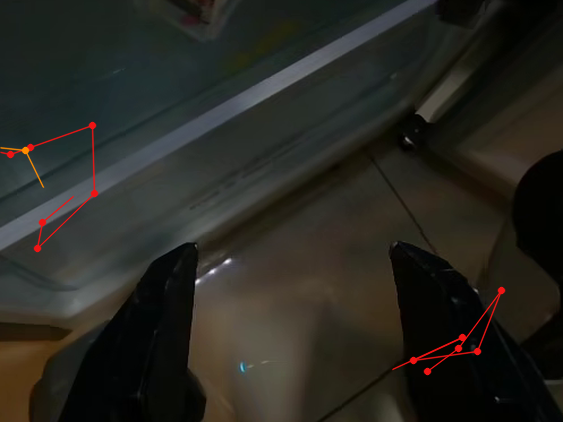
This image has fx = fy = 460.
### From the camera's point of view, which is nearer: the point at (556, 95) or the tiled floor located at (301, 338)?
The point at (556, 95) is nearer the lens.

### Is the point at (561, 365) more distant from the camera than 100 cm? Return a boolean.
False

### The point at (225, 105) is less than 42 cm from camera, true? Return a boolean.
True

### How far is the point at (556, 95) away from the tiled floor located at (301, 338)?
Straight line: 45.5 cm.

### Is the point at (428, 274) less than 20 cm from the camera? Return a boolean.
True

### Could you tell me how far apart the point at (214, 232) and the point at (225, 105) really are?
34.7 cm or so.

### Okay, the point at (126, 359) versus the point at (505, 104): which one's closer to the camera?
I'd say the point at (126, 359).

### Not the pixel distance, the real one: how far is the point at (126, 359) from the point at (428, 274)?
Just about 5.7 cm.

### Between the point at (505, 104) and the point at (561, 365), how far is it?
They're about 30.0 cm apart.

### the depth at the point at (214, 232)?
66.2 cm.

